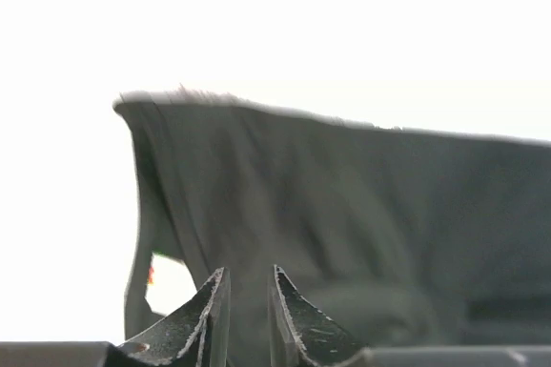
Measured against the claw, the black cloth at pixel 412,234 lies right.
